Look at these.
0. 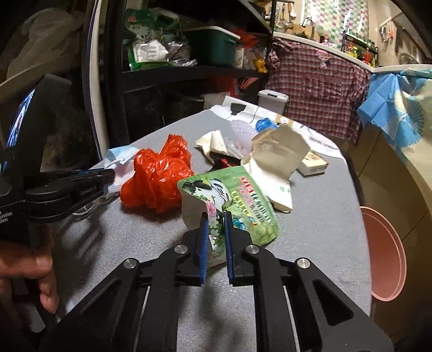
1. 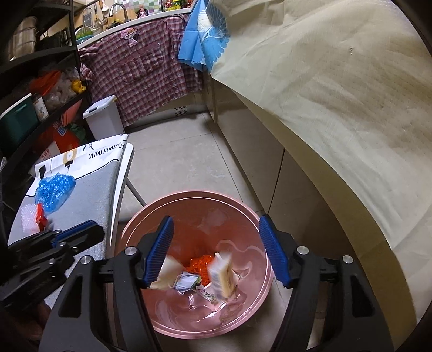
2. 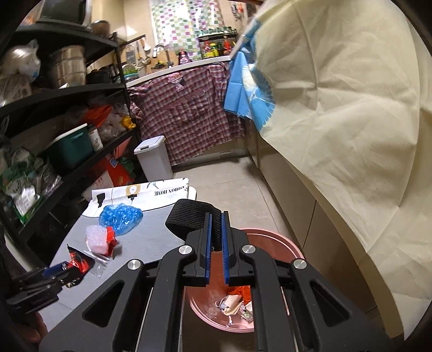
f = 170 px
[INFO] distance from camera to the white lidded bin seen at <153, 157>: 106.6cm
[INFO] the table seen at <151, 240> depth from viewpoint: 35.1cm
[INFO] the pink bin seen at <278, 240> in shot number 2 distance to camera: 34.8cm
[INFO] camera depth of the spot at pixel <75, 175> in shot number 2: 50.4cm
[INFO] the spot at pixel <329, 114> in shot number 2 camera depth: 18.8cm
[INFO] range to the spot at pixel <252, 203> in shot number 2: 87.6cm
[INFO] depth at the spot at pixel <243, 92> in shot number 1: 21.6cm
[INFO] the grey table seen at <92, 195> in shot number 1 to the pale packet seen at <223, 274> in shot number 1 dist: 33.0cm
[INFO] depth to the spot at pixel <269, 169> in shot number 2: 75.4cm
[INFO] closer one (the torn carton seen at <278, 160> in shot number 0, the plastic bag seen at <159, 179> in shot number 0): The plastic bag
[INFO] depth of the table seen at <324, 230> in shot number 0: 18.9cm
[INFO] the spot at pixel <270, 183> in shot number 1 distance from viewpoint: 37.9cm
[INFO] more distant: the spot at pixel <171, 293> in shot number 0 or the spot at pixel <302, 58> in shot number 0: The spot at pixel <302, 58> in shot number 0
